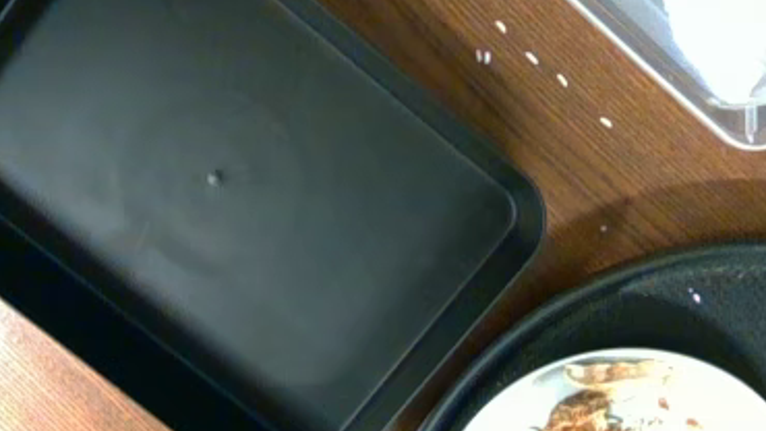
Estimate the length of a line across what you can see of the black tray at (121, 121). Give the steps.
Actual size ≈ 19.4 cm
Opposite edges: (54, 334), (310, 1)
Size in pixels = √((310 − 54)² + (334 − 1)²) = 420 px
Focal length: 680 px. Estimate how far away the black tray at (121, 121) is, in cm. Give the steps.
Depth = focal length × actual size ÷ size in pixels = 680 × 19.4 ÷ 420 = 31.4 cm
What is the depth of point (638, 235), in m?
0.327
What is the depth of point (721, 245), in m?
0.311
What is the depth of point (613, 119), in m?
0.320
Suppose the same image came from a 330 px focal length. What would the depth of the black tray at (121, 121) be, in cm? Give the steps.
Depth = focal length × actual size ÷ size in pixels = 330 × 19.4 ÷ 420 = 15.2 cm
